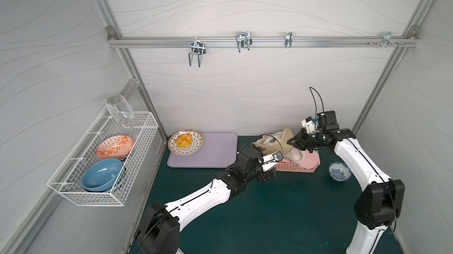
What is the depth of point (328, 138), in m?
0.66
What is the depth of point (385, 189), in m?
0.53
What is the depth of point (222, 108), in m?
1.11
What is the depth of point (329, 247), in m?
0.83
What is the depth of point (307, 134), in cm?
78.4
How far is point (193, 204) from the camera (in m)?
0.50
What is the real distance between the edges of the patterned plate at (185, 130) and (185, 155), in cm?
16.6
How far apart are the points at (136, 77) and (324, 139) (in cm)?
88.4
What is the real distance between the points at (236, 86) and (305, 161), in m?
0.52
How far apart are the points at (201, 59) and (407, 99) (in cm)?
88.8
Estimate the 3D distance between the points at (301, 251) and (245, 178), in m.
0.43
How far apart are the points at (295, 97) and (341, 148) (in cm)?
55.4
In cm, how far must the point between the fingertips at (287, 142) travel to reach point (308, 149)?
10.6
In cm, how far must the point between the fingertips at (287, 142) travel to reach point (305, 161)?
19.8
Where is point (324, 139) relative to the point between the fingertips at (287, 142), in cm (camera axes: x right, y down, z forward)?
9.0, 0.4, -20.4
